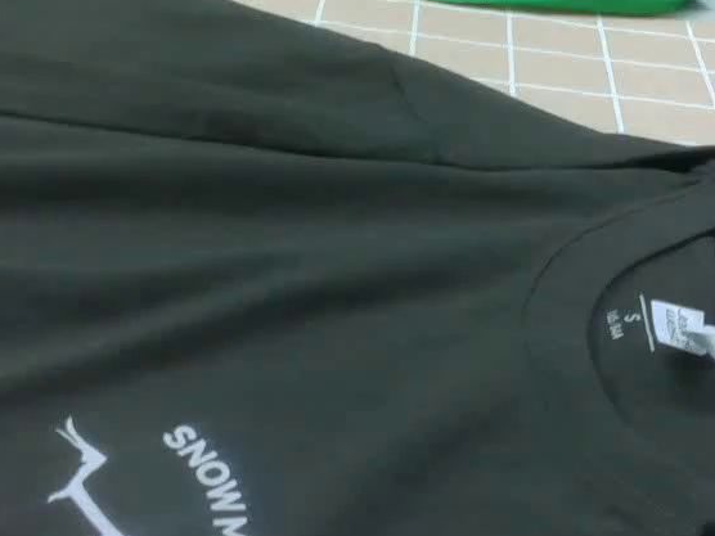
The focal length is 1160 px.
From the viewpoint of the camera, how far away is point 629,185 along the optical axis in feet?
1.397

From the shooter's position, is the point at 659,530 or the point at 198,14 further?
the point at 198,14

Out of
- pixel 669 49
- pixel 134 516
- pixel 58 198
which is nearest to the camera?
pixel 134 516

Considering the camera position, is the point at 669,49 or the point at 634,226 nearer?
the point at 634,226

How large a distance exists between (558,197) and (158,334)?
0.162m

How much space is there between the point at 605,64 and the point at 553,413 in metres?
0.262

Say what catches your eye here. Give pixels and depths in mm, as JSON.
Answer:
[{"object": "shirt", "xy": [228, 238], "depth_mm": 397}]

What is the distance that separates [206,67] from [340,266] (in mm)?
144

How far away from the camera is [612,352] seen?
357 millimetres

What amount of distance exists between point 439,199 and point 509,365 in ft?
0.308

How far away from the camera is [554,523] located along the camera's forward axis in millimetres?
302

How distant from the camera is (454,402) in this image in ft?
1.112

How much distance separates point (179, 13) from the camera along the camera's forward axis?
0.526m

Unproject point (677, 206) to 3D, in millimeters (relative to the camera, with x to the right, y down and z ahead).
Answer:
(114, -22, 411)

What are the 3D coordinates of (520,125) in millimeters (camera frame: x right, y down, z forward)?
(66, -58, 472)

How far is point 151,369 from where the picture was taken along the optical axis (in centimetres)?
33.8

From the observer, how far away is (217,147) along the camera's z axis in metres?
0.435

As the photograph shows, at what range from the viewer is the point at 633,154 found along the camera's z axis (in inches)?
17.41
